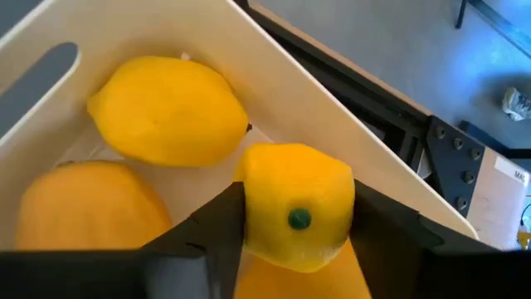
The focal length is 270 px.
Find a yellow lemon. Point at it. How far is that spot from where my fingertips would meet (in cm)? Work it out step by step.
Where the fingertips would meet: pixel (291, 195), depth ≈ 10.9 cm
Yellow lemon: pixel (299, 211), depth ≈ 8.5 cm
Ahead = object depth - fingertip depth = 8.5 - 10.9 = -2.4 cm
Right of the fingertips ≈ 0.0 cm
Down from the fingertips ≈ 0.1 cm
Straight-line distance = sqrt(ahead^2 + right^2 + down^2) = sqrt((-2.4)^2 + 0.0^2 + 0.1^2) = 2.4 cm
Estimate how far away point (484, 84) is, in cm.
150.4
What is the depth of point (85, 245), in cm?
11.7
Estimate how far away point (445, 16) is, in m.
1.419
